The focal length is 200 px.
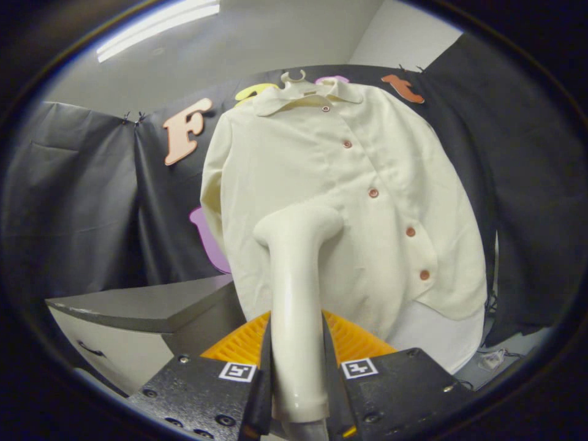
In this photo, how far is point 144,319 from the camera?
0.117 metres

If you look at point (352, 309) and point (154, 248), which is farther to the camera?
point (154, 248)

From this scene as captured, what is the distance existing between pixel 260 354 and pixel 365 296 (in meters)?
0.191

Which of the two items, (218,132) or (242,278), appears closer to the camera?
(242,278)

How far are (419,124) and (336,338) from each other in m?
0.439

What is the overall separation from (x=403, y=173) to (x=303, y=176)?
15.7 cm

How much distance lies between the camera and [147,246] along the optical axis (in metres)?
0.588

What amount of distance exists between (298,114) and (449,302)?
1.434ft

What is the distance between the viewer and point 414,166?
27.7 centimetres

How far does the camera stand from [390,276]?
0.767 feet

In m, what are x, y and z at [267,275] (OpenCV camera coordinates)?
(-0.034, 0.080, 0.244)

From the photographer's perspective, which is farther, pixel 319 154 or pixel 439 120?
pixel 439 120

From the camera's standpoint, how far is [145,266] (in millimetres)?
570

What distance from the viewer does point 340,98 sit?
317 millimetres

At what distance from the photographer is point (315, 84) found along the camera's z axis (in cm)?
36.1

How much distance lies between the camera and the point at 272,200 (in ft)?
0.904

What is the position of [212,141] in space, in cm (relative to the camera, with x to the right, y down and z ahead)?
(-15.2, -17.1, 32.8)

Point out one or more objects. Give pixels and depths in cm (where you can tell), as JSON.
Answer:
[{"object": "hanger", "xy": [294, 83]}, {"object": "grey worktop", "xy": [147, 303]}, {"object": "garment steamer", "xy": [296, 288], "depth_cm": 12.9}, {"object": "ceiling light strip", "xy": [160, 28]}, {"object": "cream shirt", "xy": [343, 203], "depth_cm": 26.8}, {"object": "dark cloth wall", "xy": [86, 203]}]
